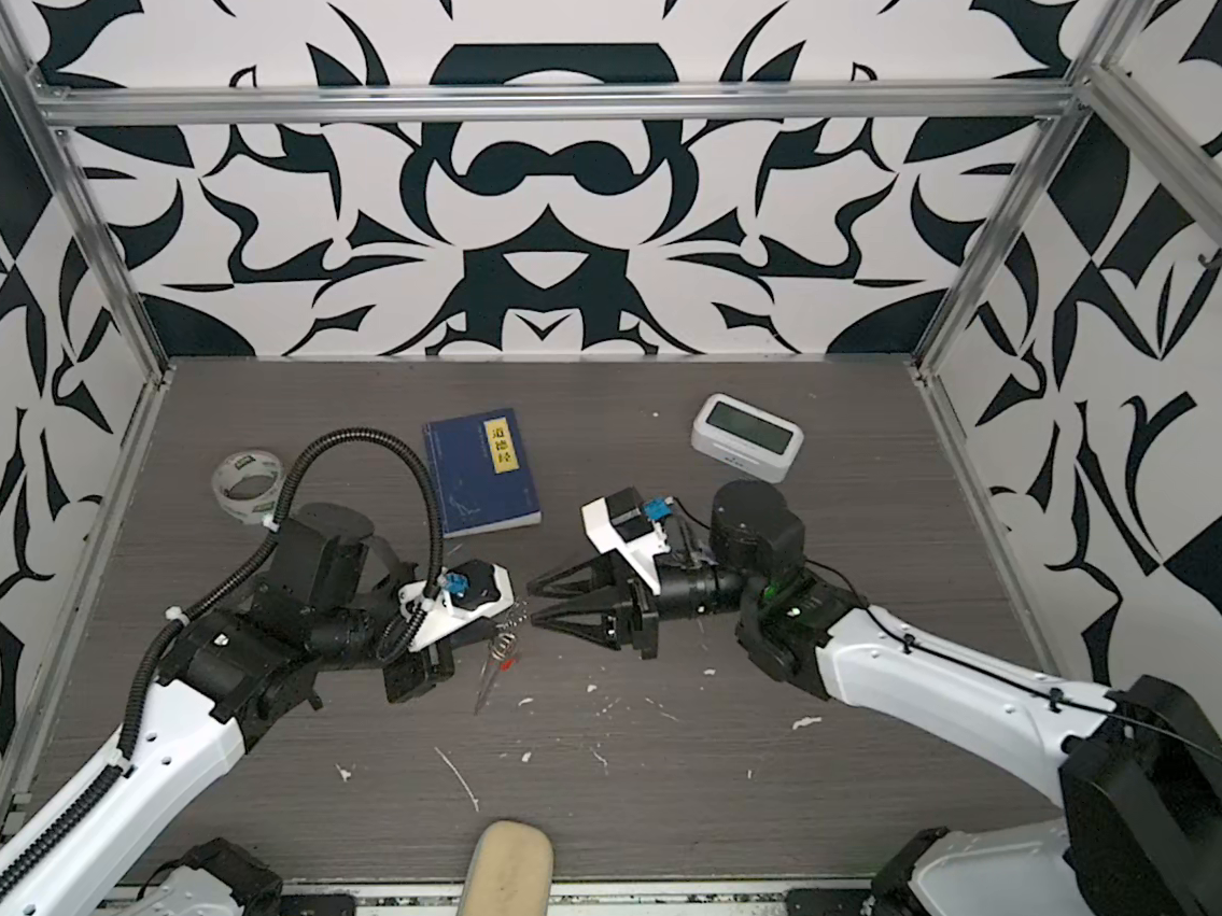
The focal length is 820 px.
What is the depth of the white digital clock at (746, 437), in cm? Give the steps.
Edges: (692, 418), (800, 456)
Real size ≈ 14.6 cm
Apparent size = √((800 − 692)² + (456 − 418)²) = 114 px
Distance from the camera = focal length × real size / apparent size = 820 × 14.6 / 114 = 105.0 cm
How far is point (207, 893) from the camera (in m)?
0.627
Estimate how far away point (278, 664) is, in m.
0.533
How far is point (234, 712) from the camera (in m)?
0.505
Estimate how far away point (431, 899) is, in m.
0.786
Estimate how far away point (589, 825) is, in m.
0.822
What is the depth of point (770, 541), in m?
0.610
